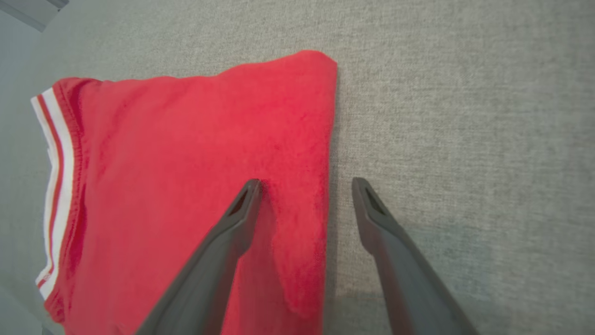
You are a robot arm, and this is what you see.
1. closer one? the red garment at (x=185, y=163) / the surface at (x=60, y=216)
red garment at (x=185, y=163)
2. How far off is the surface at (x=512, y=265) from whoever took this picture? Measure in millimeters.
84
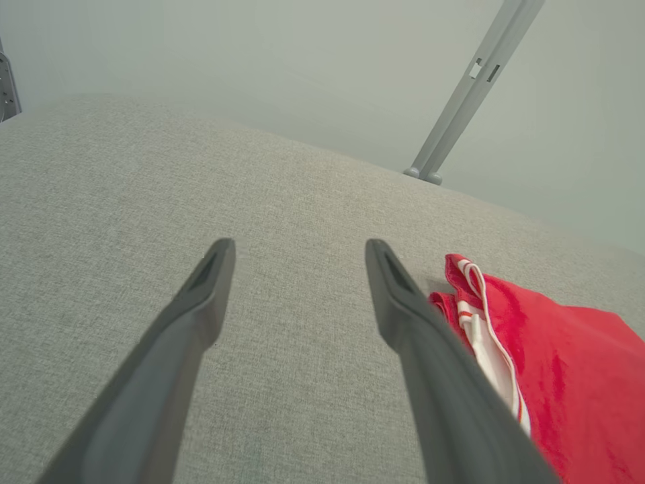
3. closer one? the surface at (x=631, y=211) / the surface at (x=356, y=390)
surface at (x=356, y=390)
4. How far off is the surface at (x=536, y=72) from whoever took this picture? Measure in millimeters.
645
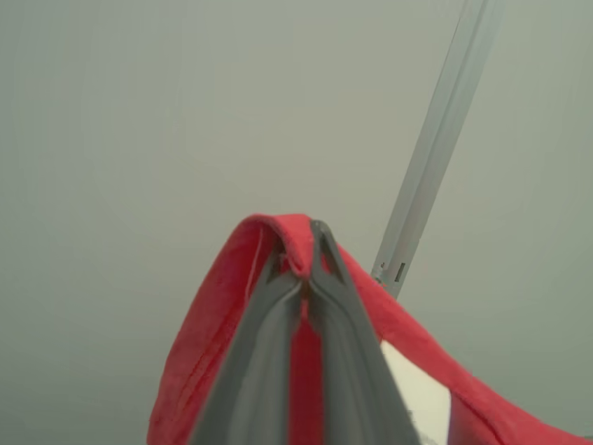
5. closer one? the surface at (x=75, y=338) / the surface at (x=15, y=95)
surface at (x=15, y=95)
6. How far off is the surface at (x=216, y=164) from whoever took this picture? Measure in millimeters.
361
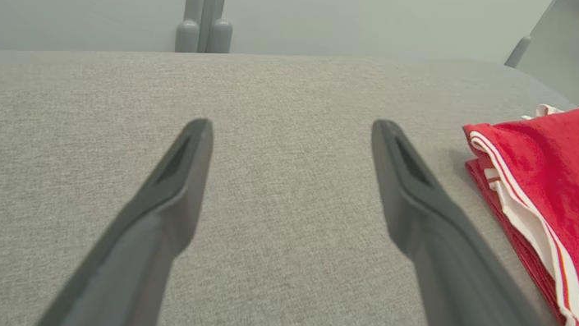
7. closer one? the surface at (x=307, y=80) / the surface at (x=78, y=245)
surface at (x=78, y=245)
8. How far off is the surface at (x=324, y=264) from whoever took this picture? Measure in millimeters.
235
